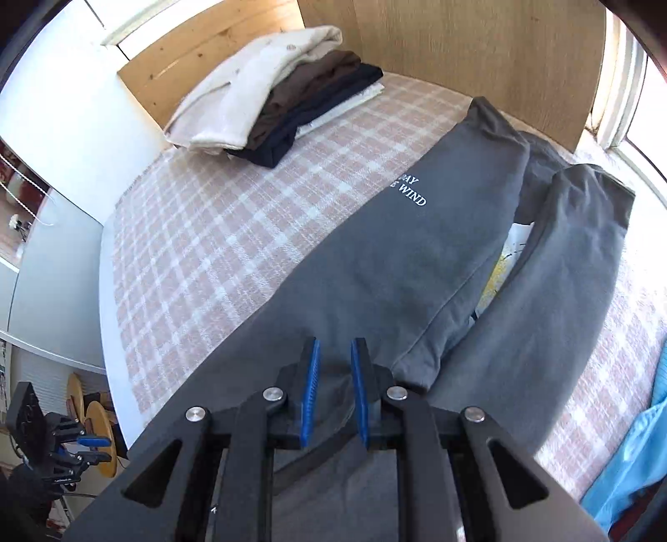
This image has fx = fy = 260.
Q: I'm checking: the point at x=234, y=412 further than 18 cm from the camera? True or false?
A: false
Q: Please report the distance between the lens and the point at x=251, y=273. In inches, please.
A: about 8.5 in
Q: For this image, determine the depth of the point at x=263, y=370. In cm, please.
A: about 15.8 cm
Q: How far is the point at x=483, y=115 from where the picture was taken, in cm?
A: about 20.7 cm
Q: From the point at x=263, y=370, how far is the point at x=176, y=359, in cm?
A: about 11.5 cm
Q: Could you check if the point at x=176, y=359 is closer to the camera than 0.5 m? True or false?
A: true
